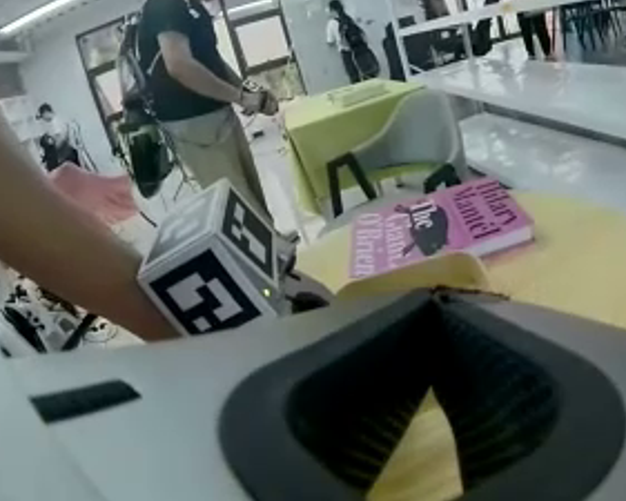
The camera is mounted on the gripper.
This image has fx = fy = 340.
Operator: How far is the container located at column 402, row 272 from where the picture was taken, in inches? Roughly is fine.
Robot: 16 inches.
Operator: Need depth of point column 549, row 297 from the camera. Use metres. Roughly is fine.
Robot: 0.32 metres.
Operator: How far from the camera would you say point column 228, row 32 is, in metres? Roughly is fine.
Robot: 4.45 metres.
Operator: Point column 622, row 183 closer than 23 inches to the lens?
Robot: No.
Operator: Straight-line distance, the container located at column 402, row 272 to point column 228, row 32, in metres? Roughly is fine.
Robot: 5.34 metres.
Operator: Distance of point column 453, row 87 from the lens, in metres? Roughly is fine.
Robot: 1.59 metres.
